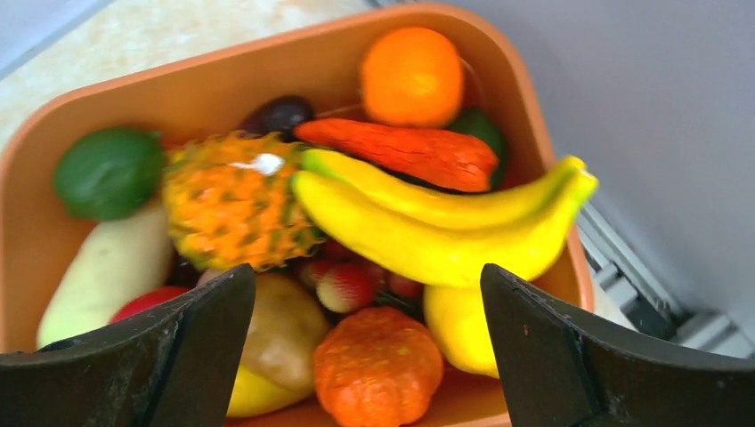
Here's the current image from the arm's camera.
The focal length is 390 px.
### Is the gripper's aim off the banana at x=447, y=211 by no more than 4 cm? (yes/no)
no

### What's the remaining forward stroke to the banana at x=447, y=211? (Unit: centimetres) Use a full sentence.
In the pointing direction, the distance still to close between the jaws and the banana at x=447, y=211 is 7.5 cm.

